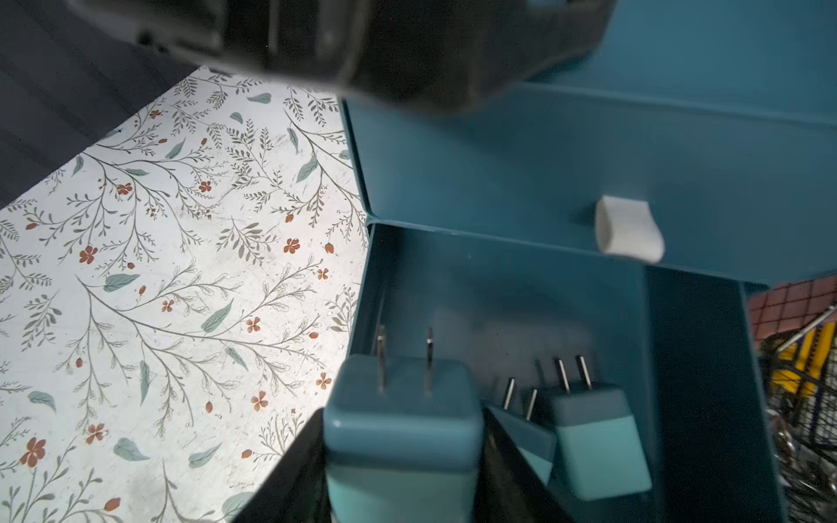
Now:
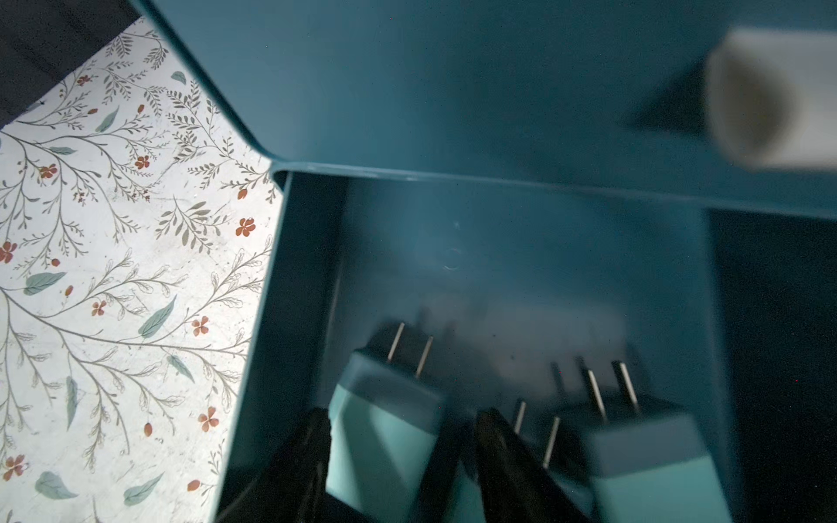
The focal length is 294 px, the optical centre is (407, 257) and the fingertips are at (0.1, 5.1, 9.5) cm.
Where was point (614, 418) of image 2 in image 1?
[574, 391]
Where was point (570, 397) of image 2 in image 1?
[547, 383]
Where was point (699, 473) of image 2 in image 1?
[625, 426]
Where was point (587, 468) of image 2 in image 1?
[554, 421]
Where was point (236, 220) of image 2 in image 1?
[284, 240]
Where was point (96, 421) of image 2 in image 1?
[165, 398]
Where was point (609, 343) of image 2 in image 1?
[576, 346]
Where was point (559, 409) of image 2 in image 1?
[538, 388]
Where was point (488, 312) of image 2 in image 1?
[491, 320]
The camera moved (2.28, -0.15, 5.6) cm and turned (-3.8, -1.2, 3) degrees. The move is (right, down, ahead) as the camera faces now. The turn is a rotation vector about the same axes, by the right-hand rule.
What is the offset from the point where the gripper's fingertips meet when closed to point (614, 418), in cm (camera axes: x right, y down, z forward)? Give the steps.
Same point in image 1: (574, 391)
Lens distortion: small
Corrected for the turn = (574, 391) rotated by (3.8, 1.2, -3) degrees = (584, 361)
Parallax in y = 361 - 418 = -57 px
Pixels from centre = 361 - 257 = 104 px
Depth = (focal length * move down - pixels from centre * move ahead) / parallax = (294 * (-0.15) - 104 * 5.6) / (-57) = (-44.1 - 582.4) / (-57) = -626.5 / (-57) = 11.0 cm
Right of the camera ≈ 7.8 cm
Down from the camera ≈ 5.6 cm
Offset = (right, down, depth) - fingertips = (7.8, 5.6, 11.0) - (0.1, 5.1, 9.5) = (7.7, 0.5, 1.5) cm
Is that point where the fingertips would close? no
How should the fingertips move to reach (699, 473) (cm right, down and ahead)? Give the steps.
Same point in image 1: (625, 426)
Lens distortion: small
Corrected for the turn = (625, 426) rotated by (3.8, 1.2, -3) degrees = (635, 392)
Parallax in y = 392 - 473 = -81 px
Pixels from centre = 392 - 257 = 135 px
Depth = (focal length * move down - pixels from centre * move ahead) / parallax = (294 * (-0.15) - 135 * 5.6) / (-81) = (-44.1 - 756) / (-81) = -800.1 / (-81) = 9.9 cm
Right of the camera ≈ 9.9 cm
Down from the camera ≈ 6.8 cm
Offset = (right, down, depth) - fingertips = (9.9, 6.8, 9.9) - (0.1, 5.1, 9.5) = (9.8, 1.7, 0.4) cm
Is that point where the fingertips would close? no
